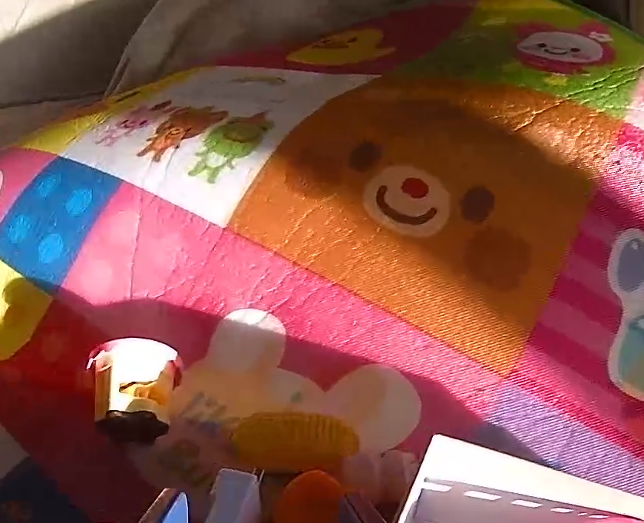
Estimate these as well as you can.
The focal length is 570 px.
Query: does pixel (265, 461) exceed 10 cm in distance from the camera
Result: Yep
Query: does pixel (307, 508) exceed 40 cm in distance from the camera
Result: Nope
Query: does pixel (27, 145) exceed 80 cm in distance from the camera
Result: Nope
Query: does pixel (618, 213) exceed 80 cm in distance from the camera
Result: Nope
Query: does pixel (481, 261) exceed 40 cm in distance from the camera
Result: Nope
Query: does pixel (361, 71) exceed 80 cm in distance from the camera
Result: Nope
